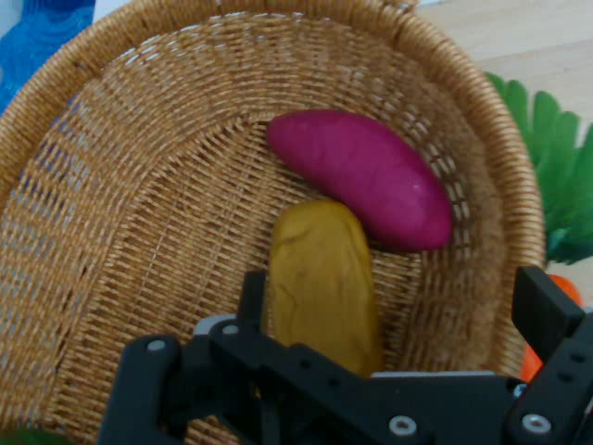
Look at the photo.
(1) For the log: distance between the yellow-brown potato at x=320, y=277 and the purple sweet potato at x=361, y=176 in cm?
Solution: 5.3 cm
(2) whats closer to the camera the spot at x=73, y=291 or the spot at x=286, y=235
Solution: the spot at x=286, y=235
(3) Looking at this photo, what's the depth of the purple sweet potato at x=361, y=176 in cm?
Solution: 26.3 cm
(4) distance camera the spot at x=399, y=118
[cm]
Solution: 30.0 cm
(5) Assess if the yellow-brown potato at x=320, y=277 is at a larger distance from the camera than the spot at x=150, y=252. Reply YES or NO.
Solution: NO
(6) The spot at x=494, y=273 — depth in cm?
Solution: 23.5 cm
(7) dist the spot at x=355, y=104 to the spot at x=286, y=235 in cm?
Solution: 10.1 cm
